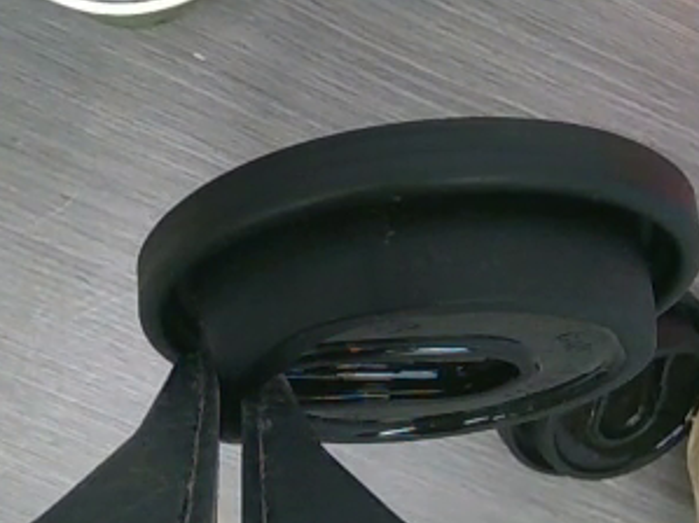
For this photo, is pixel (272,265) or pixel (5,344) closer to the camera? pixel (272,265)
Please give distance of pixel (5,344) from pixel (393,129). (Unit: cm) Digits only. 26.9
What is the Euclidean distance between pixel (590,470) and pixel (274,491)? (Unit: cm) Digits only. 29.2
